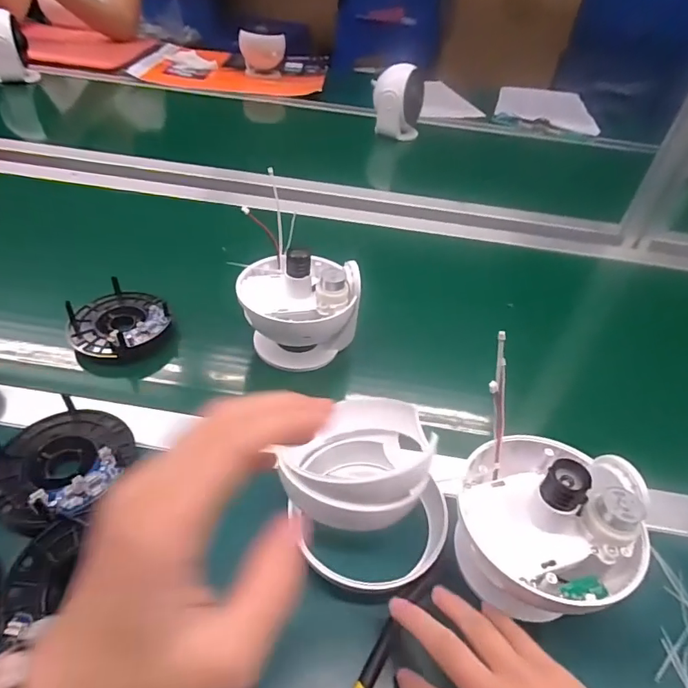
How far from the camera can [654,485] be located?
981mm

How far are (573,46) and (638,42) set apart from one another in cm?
26.0

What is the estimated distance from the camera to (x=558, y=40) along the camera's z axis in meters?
2.149

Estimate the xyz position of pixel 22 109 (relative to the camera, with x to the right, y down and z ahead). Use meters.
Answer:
(-0.732, -0.535, 1.076)

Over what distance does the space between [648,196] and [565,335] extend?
0.325 meters

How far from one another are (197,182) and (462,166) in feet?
1.980

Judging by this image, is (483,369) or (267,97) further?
(267,97)

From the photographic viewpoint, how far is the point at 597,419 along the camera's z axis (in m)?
0.995

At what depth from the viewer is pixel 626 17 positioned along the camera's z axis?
77.11 inches

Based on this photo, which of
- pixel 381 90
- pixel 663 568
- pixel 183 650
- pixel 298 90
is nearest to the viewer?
pixel 183 650

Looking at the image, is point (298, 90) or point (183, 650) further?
point (298, 90)

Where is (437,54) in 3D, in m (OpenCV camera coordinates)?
(0.468, -1.454, 2.370)

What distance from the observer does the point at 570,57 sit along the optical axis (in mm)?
2169

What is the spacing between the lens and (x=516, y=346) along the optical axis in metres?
1.001

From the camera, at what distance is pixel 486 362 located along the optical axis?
3.298 ft

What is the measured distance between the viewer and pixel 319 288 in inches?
17.93

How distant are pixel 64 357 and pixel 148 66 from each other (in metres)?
1.035

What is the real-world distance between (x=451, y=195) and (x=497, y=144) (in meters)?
0.140

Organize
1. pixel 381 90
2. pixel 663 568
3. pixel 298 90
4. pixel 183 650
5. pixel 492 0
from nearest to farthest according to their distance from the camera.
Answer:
1. pixel 183 650
2. pixel 663 568
3. pixel 381 90
4. pixel 298 90
5. pixel 492 0

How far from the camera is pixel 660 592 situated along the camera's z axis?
347mm

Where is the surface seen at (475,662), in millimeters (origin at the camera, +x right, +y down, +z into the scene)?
(73, 175, 259)

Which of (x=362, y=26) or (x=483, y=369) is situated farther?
(x=362, y=26)

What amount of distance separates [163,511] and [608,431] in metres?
1.057
